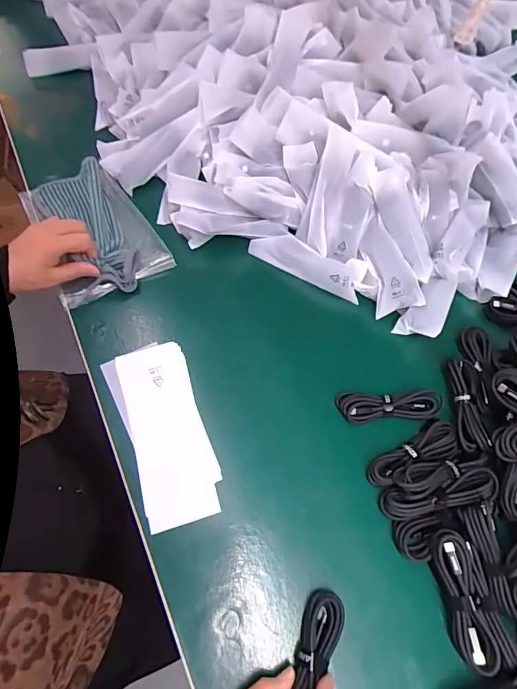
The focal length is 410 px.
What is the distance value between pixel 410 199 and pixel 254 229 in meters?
0.195

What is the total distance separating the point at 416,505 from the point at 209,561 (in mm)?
209

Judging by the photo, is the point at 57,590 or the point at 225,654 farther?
the point at 225,654

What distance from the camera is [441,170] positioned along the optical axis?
1.734 ft

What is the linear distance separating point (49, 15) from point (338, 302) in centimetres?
75.1

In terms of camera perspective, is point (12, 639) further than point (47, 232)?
No

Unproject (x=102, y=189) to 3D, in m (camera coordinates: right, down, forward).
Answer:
(-0.220, -0.219, 0.579)

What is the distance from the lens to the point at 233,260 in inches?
23.09

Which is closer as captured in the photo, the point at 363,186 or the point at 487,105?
the point at 363,186

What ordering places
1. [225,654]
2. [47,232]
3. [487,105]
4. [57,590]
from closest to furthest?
1. [57,590]
2. [225,654]
3. [47,232]
4. [487,105]

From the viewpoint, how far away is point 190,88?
1.907ft

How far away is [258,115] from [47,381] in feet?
1.455

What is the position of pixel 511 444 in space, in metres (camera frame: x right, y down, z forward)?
(0.246, 0.097, 0.399)

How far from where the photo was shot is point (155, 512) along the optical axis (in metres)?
0.407

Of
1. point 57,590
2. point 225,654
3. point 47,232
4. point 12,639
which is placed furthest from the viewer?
point 47,232

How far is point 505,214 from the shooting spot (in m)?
0.534

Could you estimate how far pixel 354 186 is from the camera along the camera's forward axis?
21.01 inches

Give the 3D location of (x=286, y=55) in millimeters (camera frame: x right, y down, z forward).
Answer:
(40, -411, 583)

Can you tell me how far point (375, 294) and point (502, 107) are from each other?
1.238ft

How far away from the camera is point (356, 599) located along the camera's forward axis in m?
0.408

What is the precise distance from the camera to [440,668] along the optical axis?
36.5cm

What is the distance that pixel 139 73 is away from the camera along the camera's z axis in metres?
0.667

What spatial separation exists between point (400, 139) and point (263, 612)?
1.850 feet
